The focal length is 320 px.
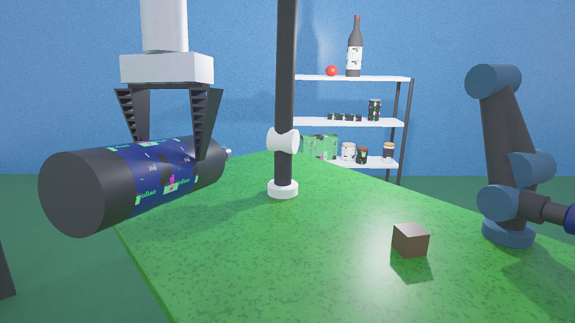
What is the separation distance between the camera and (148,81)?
41.8cm

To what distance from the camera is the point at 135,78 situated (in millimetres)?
424

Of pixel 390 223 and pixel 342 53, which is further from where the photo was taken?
pixel 342 53

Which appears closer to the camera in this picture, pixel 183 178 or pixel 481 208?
pixel 183 178

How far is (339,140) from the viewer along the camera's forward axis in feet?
9.59

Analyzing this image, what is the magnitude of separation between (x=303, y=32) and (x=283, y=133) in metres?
2.01

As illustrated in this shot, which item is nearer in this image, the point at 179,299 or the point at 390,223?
the point at 179,299

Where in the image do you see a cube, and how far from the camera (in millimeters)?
(410, 240), 649 millimeters

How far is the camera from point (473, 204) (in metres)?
2.47

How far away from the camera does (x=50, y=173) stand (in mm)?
314

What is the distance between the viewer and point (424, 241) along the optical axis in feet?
2.16

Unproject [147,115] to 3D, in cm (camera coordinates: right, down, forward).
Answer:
(-20.7, -6.9, 46.7)

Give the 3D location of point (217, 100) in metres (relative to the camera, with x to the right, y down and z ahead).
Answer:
(-0.094, -0.083, 0.426)

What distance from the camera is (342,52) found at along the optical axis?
267.8 centimetres

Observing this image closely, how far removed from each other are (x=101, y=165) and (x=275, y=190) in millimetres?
634

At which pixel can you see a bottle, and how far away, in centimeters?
[122,181], 31.9 centimeters

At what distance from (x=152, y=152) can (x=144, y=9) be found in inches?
7.22

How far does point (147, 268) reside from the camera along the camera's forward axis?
0.62 metres

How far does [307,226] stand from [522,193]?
469 mm
